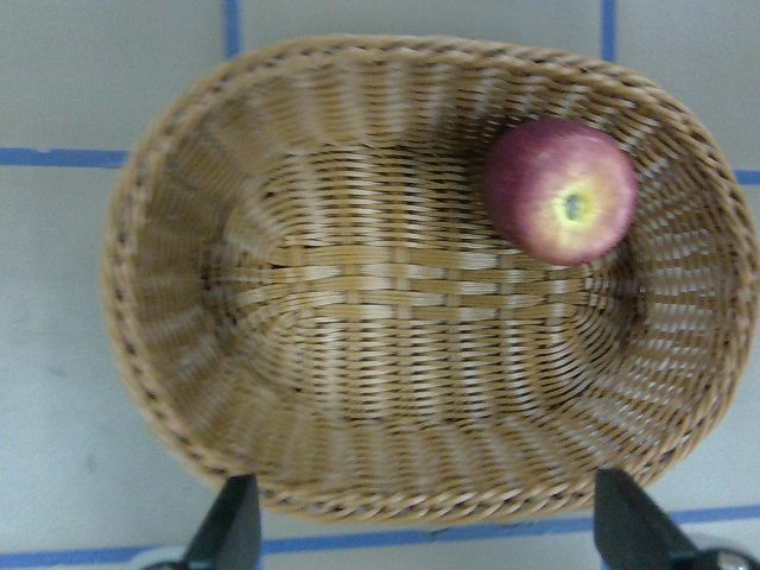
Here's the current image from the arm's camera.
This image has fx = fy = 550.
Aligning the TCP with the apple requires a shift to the right.
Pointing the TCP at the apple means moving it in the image up.
